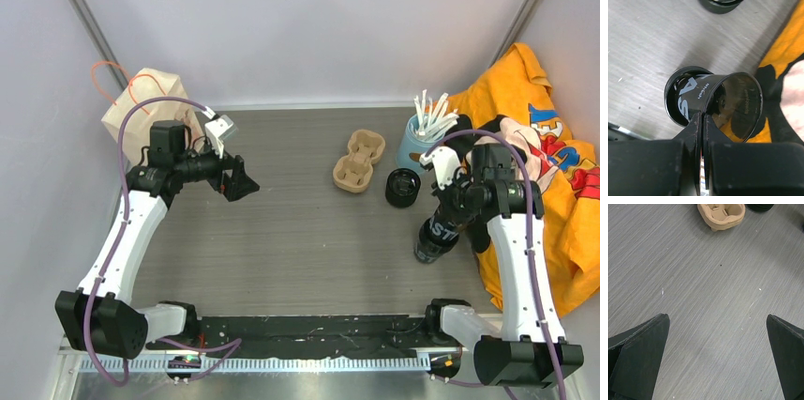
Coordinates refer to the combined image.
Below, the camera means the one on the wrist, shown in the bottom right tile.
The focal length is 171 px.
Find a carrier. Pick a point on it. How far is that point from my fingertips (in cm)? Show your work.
Where the fingertips would meet: at (717, 317), depth ≈ 14.9 cm
Carrier: at (721, 209), depth ≈ 44.8 cm
Ahead = object depth − fingertip depth = 44.8 − 14.9 = 29.9 cm
Right of the fingertips ≈ 0.3 cm
Down from the fingertips ≈ -25.0 cm
Distance = √(ahead² + right² + down²) = √(29.9² + 0.3² + (-25.0)²) = 39.0 cm
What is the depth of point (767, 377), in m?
0.391
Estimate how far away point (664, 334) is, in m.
0.139
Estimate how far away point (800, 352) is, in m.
0.089
